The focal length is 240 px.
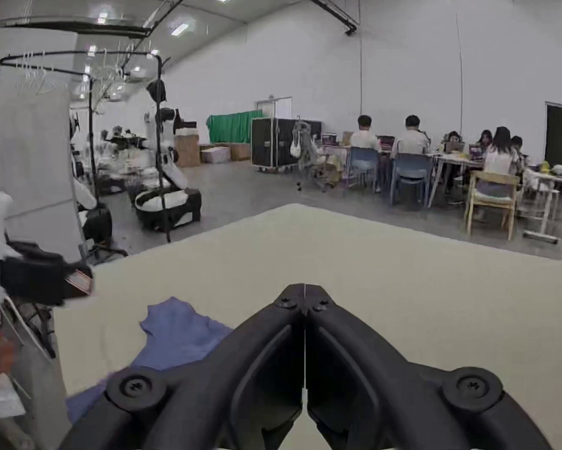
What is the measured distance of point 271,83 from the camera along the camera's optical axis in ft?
23.655

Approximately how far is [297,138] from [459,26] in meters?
4.821

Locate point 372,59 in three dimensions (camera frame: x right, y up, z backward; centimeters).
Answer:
(228.6, 415.2, -490.0)

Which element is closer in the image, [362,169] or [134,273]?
[134,273]

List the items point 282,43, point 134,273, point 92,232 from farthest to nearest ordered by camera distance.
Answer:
point 282,43 → point 92,232 → point 134,273

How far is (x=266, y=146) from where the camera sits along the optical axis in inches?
211.14

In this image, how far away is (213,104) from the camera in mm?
9422

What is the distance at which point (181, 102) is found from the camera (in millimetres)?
10644

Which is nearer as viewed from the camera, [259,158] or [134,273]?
[134,273]

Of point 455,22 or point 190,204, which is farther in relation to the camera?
point 455,22

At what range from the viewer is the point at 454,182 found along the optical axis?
3654 millimetres

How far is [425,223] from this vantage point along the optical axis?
2.555 meters

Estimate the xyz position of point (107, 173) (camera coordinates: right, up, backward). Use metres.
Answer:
(-3.030, 0.762, -3.499)

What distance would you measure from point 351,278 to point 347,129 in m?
6.068

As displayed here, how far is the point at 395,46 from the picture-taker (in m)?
4.376

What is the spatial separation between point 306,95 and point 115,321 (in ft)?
24.056

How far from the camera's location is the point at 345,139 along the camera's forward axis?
161.45 inches

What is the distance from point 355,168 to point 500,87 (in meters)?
4.064

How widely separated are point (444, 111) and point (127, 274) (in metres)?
6.077

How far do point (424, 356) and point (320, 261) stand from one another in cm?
53.8

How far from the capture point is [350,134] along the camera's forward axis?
13.263ft

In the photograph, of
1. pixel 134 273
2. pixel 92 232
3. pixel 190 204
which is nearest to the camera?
pixel 134 273

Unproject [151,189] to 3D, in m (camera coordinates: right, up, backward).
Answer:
(-1.520, 0.366, -2.601)
